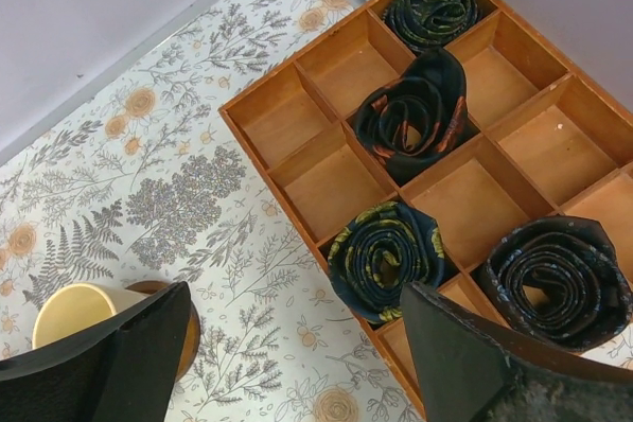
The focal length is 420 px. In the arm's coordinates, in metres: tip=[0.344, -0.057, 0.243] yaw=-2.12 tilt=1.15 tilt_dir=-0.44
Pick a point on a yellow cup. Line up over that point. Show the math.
Yellow cup: at (77, 305)
Going straight down, the gripper lands at: (359, 325)
Error right in the image: about -0.237 m
Error up in the image: about 0.019 m
Image right, in the arm's axes = (cos(yaw), sin(yaw)) = (cos(-2.12), sin(-2.12)) = (-0.522, -0.853)
Image up, in the arm's axes = (-sin(yaw), cos(yaw)) = (0.853, -0.522)
Move = error right * image right + error up * image up = -0.237 * (-0.522, -0.853) + 0.019 * (0.853, -0.522) = (0.140, 0.192) m
New position = tip + move = (0.344, -0.057) + (0.140, 0.192) = (0.484, 0.135) m
Length of the move = sqrt(0.140^2 + 0.192^2) = 0.238 m
Lined up before the move (within 0.02 m)? 0.238 >= 0.02, so no
